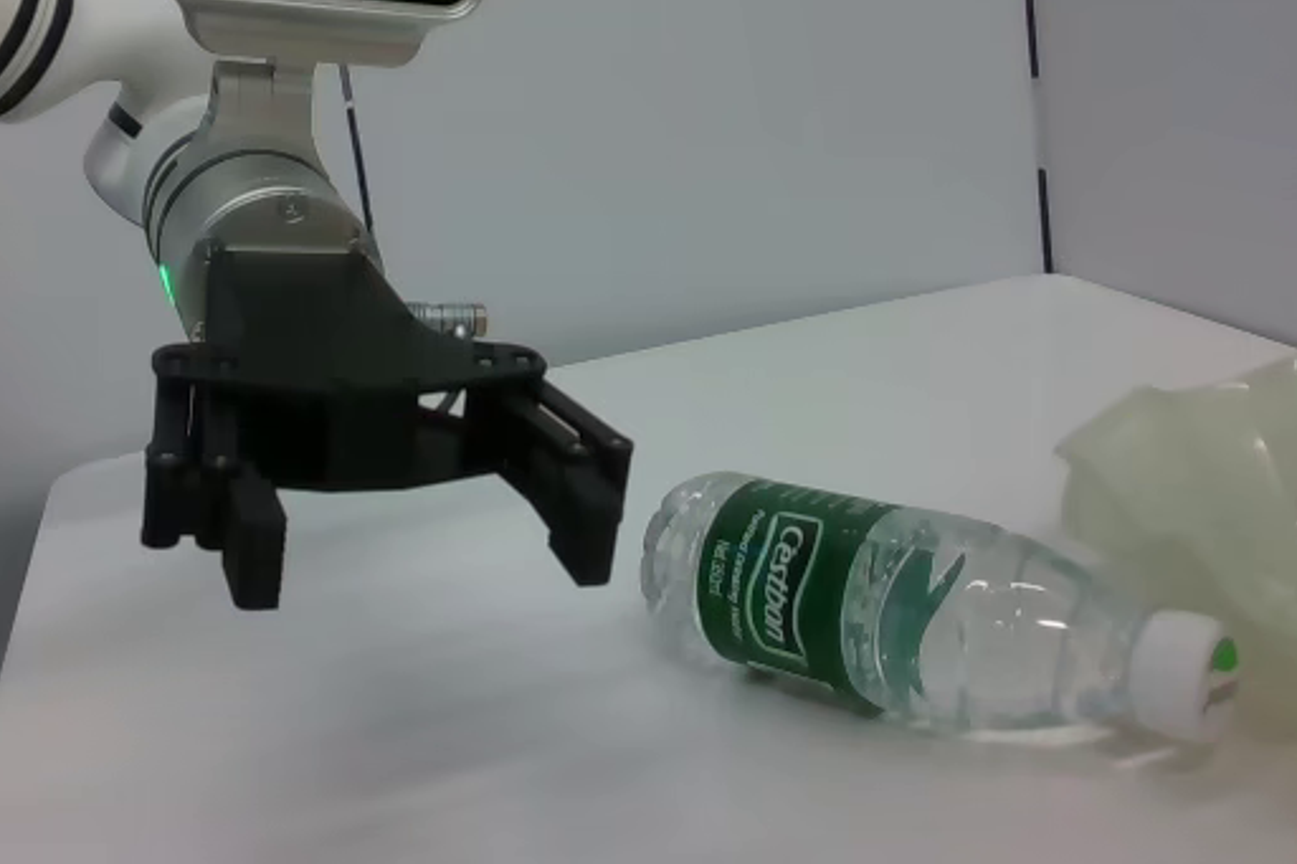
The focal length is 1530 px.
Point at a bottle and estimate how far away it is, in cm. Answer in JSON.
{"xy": [938, 622], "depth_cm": 43.8}
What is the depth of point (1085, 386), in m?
0.746
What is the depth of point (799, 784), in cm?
44.5
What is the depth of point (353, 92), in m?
0.884
